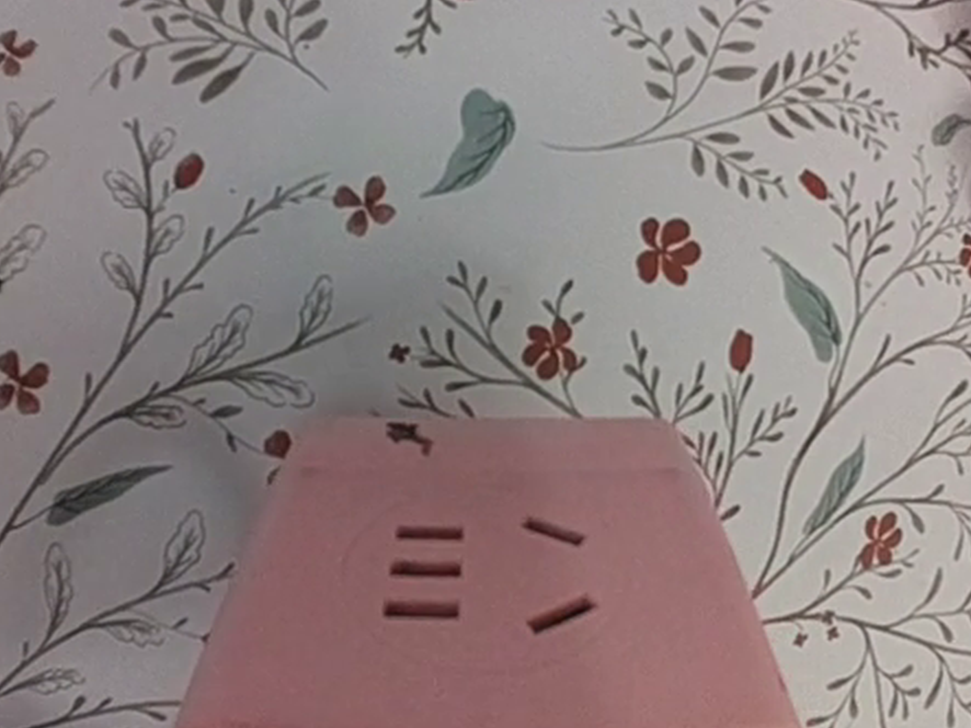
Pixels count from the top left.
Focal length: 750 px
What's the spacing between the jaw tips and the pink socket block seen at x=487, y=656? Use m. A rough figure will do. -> ~0.03 m
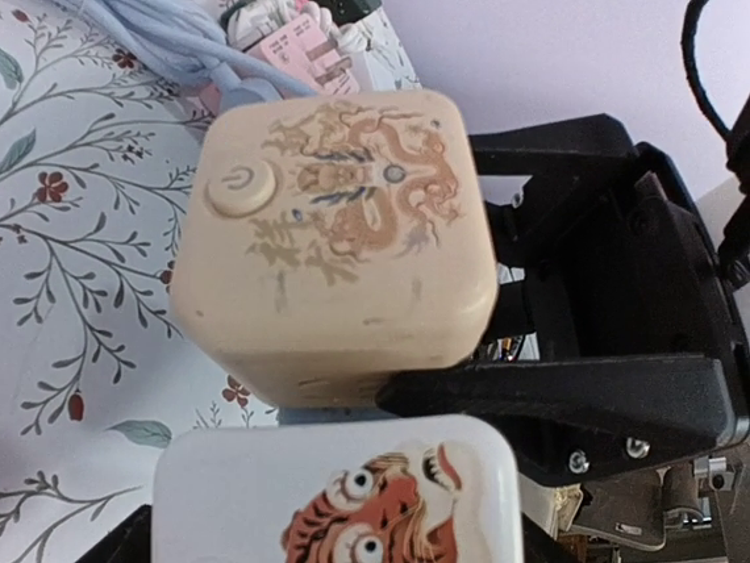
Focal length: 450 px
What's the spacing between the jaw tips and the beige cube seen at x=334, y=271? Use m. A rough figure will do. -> ~0.06 m
